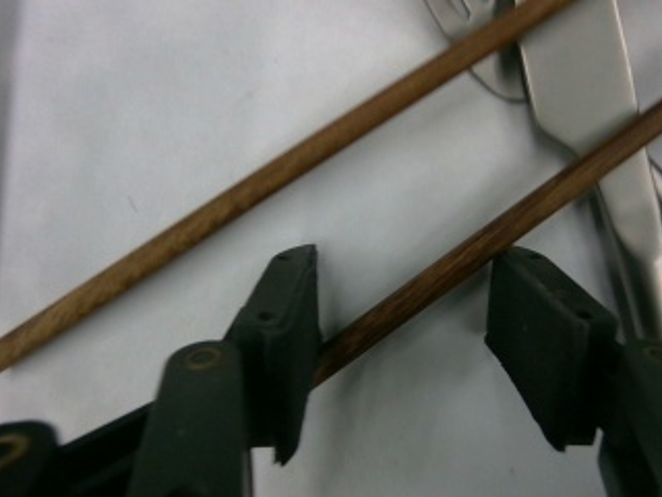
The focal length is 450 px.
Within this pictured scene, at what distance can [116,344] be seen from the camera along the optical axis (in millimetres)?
115

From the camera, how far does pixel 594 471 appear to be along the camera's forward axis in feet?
0.339

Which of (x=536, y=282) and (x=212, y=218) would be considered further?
(x=212, y=218)

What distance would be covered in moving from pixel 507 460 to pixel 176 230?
9.7cm

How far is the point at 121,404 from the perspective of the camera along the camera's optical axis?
0.116 meters

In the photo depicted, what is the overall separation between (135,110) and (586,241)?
111 millimetres

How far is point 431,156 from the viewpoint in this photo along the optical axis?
0.103 meters

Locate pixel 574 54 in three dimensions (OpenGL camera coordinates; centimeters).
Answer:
(5.2, 4.2, -9.2)

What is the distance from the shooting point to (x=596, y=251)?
0.101 metres

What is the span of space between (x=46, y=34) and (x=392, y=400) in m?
0.119

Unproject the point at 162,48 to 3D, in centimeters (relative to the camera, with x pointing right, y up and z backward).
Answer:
(-3.9, 4.7, -10.7)

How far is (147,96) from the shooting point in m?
0.109

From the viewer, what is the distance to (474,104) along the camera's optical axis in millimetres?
101

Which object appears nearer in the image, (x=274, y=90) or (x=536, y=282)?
(x=536, y=282)

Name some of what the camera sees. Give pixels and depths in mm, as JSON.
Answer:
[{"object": "metal knife", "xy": [603, 135], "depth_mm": 92}, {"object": "lighter chopstick", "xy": [265, 181], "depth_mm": 104}, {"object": "darker chopstick", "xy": [555, 197], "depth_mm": 97}]

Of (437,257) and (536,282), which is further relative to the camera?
(437,257)

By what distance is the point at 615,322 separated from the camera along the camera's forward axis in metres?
0.063
